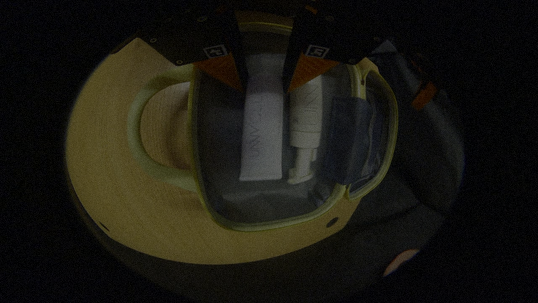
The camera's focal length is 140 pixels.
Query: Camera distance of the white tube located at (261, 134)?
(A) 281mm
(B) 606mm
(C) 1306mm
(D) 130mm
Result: D
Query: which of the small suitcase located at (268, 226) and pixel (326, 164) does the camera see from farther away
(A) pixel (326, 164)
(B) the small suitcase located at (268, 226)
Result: A
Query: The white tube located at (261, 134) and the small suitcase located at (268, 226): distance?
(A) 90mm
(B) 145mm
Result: B
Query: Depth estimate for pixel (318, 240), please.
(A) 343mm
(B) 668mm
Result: A
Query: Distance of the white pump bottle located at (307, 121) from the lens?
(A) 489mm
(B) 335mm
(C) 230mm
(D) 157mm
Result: D
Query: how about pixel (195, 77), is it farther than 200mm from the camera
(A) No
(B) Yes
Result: A
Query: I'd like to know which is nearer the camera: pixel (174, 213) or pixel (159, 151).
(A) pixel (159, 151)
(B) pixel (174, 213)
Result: A
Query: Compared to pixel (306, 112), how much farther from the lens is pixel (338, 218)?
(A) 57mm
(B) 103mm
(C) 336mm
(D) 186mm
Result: D
